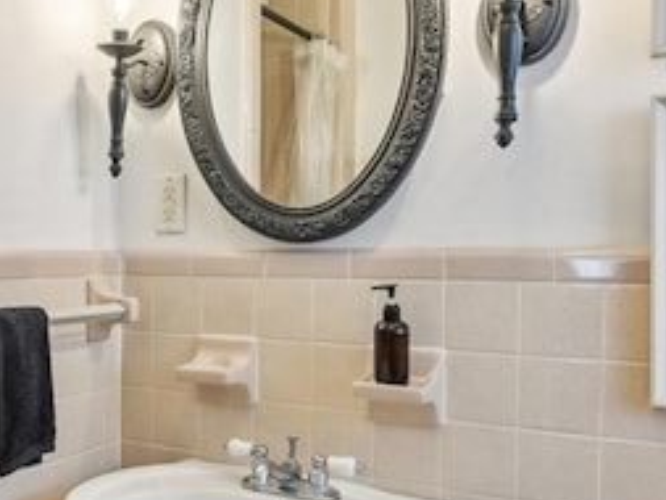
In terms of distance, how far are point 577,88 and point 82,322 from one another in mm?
891

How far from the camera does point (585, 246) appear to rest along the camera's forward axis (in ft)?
4.12

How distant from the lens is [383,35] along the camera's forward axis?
1368 millimetres

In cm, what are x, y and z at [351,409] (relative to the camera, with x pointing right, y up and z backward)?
(2, -28, -138)

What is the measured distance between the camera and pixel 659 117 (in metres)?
1.20

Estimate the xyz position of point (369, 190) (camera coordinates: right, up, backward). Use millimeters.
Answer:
(50, 98, -1345)

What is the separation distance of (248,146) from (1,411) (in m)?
0.65

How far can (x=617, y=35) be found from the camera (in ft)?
4.08

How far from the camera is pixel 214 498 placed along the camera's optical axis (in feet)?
4.21

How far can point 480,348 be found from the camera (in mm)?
1299

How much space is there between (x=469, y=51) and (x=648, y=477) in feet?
2.25

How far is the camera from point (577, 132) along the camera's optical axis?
1.26 meters

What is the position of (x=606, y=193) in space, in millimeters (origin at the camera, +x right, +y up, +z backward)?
(379, 81, -1245)

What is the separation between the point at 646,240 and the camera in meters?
1.22

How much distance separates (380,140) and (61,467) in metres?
0.82

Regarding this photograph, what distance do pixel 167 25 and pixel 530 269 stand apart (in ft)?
2.65

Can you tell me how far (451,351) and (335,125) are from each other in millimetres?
430

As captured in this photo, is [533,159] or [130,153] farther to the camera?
[130,153]

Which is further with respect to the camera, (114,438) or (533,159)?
(114,438)

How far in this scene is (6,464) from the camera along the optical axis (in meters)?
1.10

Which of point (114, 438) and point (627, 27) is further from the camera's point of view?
point (114, 438)
